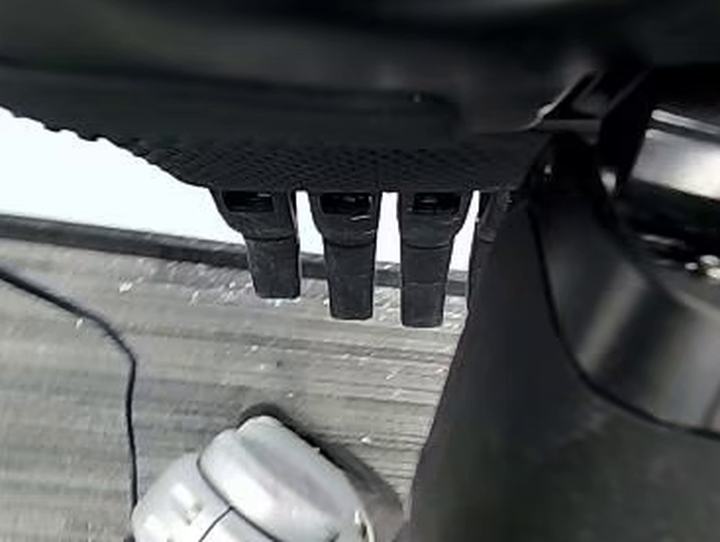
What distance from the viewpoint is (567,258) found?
0.06 metres

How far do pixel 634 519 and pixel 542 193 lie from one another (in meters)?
0.04

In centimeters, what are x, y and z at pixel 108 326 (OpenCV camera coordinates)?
(-25.2, 5.7, 61.9)

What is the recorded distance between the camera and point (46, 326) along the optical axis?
62.2 cm

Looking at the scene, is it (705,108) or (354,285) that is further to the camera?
(354,285)

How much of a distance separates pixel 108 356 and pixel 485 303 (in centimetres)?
61.1

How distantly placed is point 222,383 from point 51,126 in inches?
21.97

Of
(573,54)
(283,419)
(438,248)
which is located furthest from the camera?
(283,419)

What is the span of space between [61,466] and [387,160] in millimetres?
623

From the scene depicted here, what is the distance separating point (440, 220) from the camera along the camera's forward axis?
0.14 m

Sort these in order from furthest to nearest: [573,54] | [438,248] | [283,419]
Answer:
[283,419]
[438,248]
[573,54]

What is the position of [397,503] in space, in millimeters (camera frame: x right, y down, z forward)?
(37, 226, 571)

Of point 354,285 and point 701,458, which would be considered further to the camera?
point 354,285

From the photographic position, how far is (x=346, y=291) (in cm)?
18.0

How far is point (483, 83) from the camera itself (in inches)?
2.23

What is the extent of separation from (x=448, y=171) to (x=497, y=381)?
0.03 metres

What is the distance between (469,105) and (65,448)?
643mm

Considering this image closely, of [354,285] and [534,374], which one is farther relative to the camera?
[354,285]

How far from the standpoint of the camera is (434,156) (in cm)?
8.2

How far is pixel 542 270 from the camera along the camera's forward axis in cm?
6.0

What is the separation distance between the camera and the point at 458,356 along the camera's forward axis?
0.258 feet

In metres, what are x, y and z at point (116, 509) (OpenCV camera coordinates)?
(-0.232, 0.229, 0.584)

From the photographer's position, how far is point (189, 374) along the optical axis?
0.60 metres
